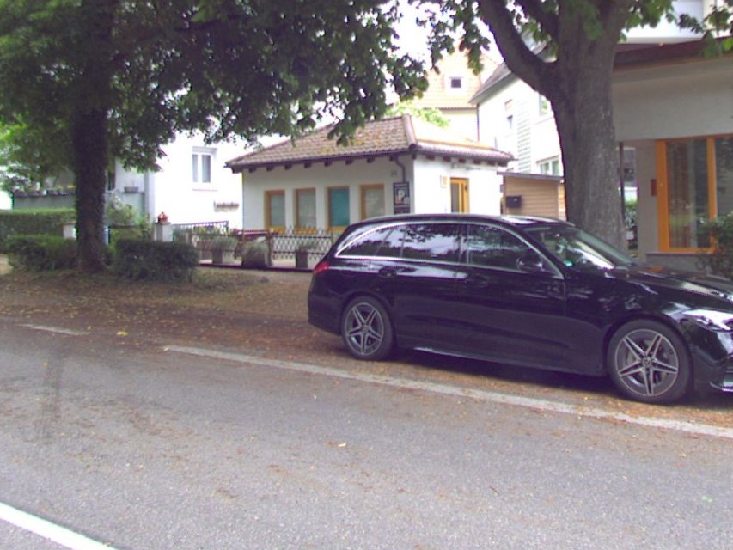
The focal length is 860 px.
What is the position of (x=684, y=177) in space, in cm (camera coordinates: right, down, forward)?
(589, -176, 1581)

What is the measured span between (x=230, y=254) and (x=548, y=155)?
43.7 feet

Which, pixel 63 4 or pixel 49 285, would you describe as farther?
pixel 49 285

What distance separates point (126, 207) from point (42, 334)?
16.4 metres

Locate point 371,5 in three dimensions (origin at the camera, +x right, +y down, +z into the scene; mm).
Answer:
(70, -3520, 11256)

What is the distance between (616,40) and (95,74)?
910 centimetres

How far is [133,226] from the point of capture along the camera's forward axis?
26.9 m

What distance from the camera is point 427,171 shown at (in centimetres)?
2133

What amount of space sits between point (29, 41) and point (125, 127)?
776 centimetres

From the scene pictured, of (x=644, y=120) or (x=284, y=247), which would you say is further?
(x=284, y=247)

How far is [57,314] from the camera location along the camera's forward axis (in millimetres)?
12527

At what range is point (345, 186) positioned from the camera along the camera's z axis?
22245mm

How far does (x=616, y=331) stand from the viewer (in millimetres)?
6914

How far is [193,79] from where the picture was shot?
17.8 metres

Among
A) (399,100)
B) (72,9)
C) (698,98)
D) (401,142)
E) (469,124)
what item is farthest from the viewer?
(469,124)

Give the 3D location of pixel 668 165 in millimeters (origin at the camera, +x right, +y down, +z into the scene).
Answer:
(5236, -1852, 14744)

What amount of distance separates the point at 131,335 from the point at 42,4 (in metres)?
4.88

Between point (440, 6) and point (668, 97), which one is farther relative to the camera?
point (668, 97)

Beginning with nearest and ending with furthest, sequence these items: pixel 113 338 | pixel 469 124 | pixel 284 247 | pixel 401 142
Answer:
pixel 113 338 < pixel 401 142 < pixel 284 247 < pixel 469 124

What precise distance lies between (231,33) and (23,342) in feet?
25.8

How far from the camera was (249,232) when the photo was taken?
2452 cm

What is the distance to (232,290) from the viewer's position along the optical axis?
15.8 m

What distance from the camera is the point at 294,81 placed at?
1565 cm
